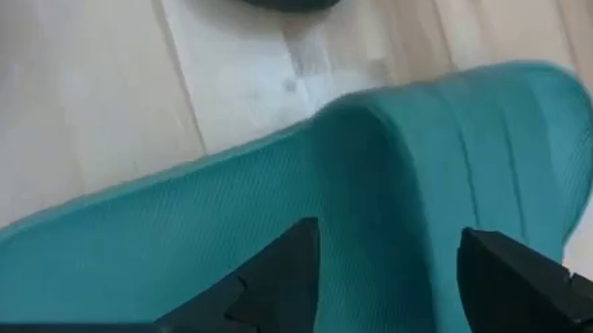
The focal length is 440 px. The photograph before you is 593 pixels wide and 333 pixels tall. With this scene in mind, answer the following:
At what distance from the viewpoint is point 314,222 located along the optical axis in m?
0.103

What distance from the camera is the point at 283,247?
0.087m

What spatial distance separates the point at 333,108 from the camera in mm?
147

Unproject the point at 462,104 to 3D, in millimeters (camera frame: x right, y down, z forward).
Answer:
(56, -21, 142)

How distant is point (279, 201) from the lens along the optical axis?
15.8cm

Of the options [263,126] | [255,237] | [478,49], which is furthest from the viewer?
[478,49]

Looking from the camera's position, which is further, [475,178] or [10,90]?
[10,90]

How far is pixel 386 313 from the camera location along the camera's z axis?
6.05 inches

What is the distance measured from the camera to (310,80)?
0.190 metres

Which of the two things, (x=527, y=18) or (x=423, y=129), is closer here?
(x=423, y=129)

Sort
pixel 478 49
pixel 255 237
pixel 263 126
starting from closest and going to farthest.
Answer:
pixel 255 237, pixel 263 126, pixel 478 49

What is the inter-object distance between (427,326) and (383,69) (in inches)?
4.43

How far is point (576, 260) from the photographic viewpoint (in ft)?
0.725

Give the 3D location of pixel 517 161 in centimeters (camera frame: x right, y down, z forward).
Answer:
(7.9, -0.2, 14.9)

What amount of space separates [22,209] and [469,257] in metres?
0.150

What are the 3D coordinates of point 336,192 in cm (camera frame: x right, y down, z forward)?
(1.5, 0.9, 15.7)

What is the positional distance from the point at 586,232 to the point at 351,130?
168mm

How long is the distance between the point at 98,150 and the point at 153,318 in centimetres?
6.5

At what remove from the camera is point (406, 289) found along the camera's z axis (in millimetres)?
147

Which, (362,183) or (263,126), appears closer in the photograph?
(362,183)

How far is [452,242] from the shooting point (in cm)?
12.9

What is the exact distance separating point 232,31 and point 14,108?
8.3 centimetres

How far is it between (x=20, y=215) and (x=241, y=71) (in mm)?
94
